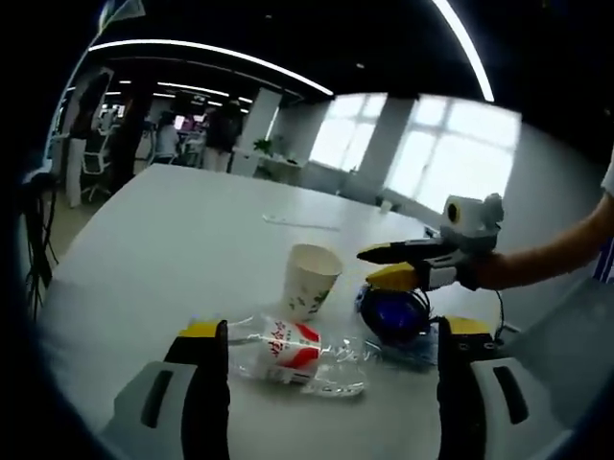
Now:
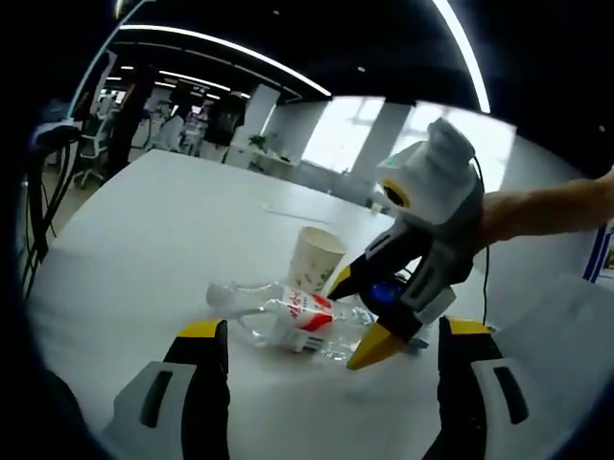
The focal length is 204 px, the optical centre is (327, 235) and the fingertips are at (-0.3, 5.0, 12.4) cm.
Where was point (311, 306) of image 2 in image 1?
[296, 340]
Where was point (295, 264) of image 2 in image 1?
[288, 288]
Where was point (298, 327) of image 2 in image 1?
[281, 364]
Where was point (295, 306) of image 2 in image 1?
[278, 341]
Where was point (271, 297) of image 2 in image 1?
[253, 332]
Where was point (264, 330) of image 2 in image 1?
[247, 363]
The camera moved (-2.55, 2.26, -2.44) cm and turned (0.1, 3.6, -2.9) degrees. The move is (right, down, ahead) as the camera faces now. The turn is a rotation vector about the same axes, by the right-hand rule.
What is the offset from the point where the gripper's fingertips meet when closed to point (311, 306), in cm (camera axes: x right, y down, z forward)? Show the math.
Same point in image 1: (296, 340)
Lens distortion: too large to triangulate
Depth by eye: about 17.0 cm
Right of the camera: about -1.4 cm
Down from the camera: about 6.2 cm
From the fingertips = (right, down, depth) - fingertips = (-1.4, 6.2, 17.0) - (-0.3, 5.0, 12.4) = (-1.1, 1.2, 4.6) cm
If I closed now, would that point be between the fingertips? no
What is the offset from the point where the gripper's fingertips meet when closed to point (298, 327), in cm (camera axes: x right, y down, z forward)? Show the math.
Same point in image 1: (281, 364)
Lens distortion: too large to triangulate
Depth by eye: about 15.4 cm
Right of the camera: about -2.3 cm
Down from the camera: about 7.5 cm
From the fingertips = (right, down, depth) - fingertips = (-2.3, 7.5, 15.4) - (-0.3, 5.0, 12.4) = (-2.0, 2.5, 3.0) cm
If I closed now, would that point be between the fingertips? no
